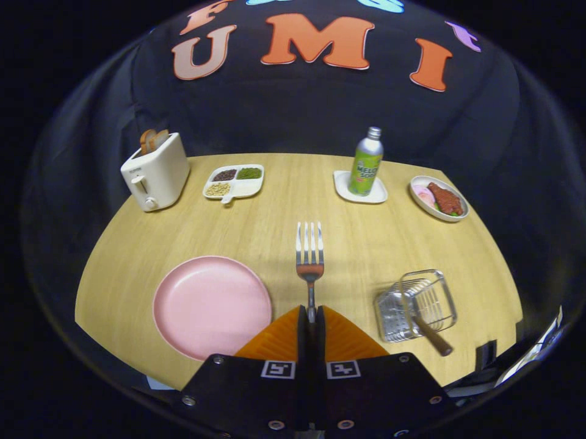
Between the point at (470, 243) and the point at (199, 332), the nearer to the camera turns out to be the point at (199, 332).
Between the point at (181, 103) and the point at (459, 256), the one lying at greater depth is the point at (181, 103).
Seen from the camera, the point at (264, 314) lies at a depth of 26.0cm.
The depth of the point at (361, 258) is 34.4cm.
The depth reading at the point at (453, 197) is 44.4cm.
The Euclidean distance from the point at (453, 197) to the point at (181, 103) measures 109.0cm.
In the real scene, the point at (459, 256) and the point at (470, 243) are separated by 8.0cm, point to point.
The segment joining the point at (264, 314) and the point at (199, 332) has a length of 11.5cm.
